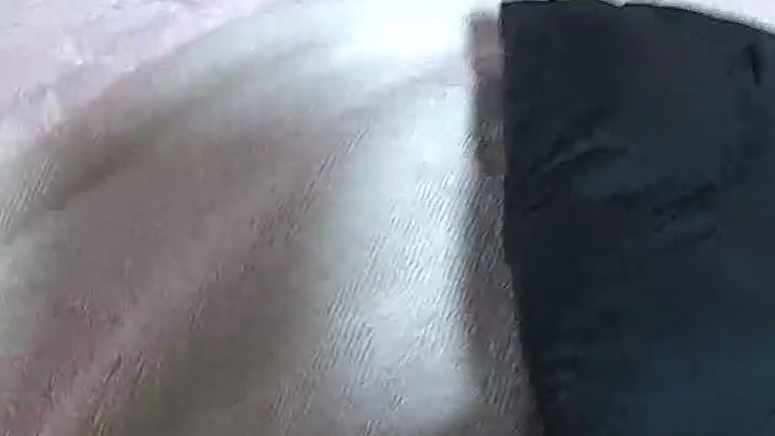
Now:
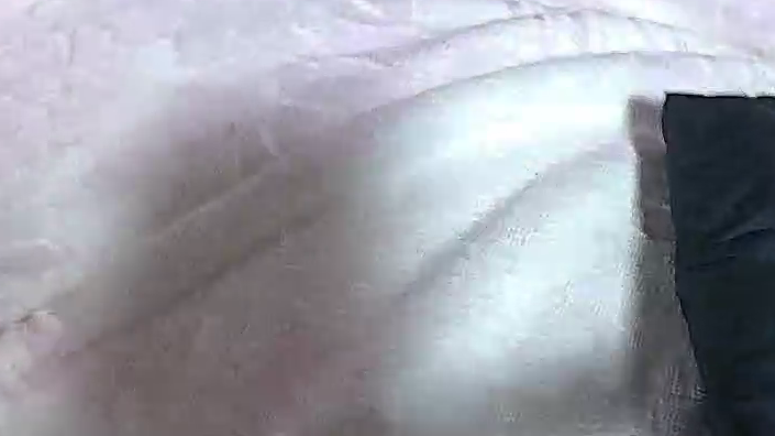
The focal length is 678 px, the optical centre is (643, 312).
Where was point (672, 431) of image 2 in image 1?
[506, 406]
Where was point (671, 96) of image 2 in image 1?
[507, 4]
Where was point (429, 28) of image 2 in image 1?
out of view
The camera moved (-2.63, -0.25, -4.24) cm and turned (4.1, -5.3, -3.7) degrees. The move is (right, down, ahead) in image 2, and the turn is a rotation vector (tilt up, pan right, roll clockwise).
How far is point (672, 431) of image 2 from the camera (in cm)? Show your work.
In image 1: (506, 406)
Lens distortion: small
With the camera's turn undone = (506, 406) rotated by (-4.1, 5.3, 3.7) degrees = (562, 447)
Parallax in x = 562 - 672 = -110 px
Pixels from centre = 562 - 643 = -81 px
Depth = (focal length * move right - pixels from centre * move ahead) / parallax = (678 * (-2.63) - (-81) * (-4.24)) / (-110) = (-1783.14 - 343.44) / (-110) = -2126.58 / (-110) = 19.3 cm
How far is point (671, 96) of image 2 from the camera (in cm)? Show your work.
In image 1: (507, 4)
Lens distortion: too large to triangulate
Depth: about 23.3 cm
